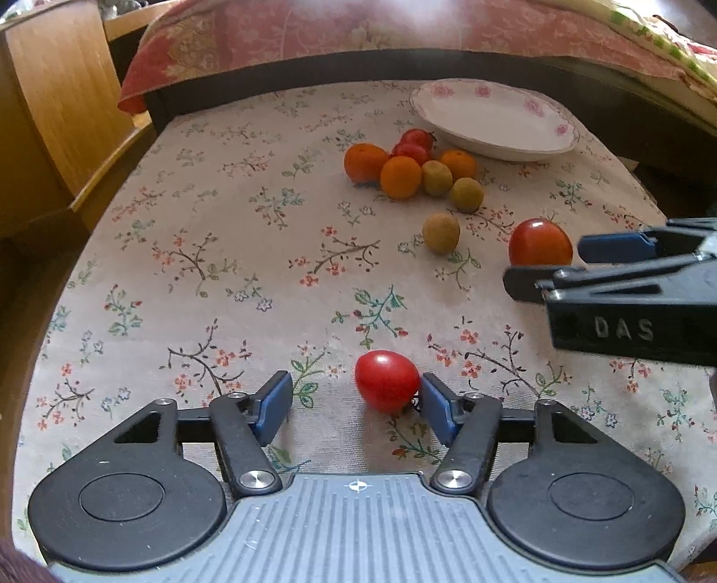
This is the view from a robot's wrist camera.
<question>Hey, which is nearer the camera, the floral tablecloth @ column 224, row 251 or pixel column 370, row 130? Reply in plain English.</question>
<answer>The floral tablecloth @ column 224, row 251 is nearer.</answer>
<question>What is the depth value of pixel column 568, row 123 in centimeters? A rough figure will do. Reply in plain English.</question>
<answer>Close to 27 centimetres.</answer>
<question>Find the distance between pixel column 127, row 242 and the camera. I need it in centimeters. A rough figure will do. Reply in plain English.</question>
<answer>Roughly 24 centimetres from the viewpoint.</answer>
<question>Farther one, pixel column 283, row 219 or pixel column 185, row 312? Reply in plain English.</question>
<answer>It would be pixel column 283, row 219.</answer>
<question>I want to know how far pixel column 494, row 430 is from the camera. I need it in centimeters. A rough figure will do. Reply in plain English.</question>
<answer>Pixel column 494, row 430 sits about 8 centimetres away.</answer>
<question>How far back from the lens is pixel column 563, row 436 in centimeters? A rough figure will do. Reply in plain English.</question>
<answer>Around 7 centimetres.</answer>
<question>Based on this photo, what's the distance between pixel column 563, row 436 and the floral tablecloth @ column 224, row 251 in centimeters? A rough figure will do. Reply in plain English.</question>
<answer>About 23 centimetres.</answer>
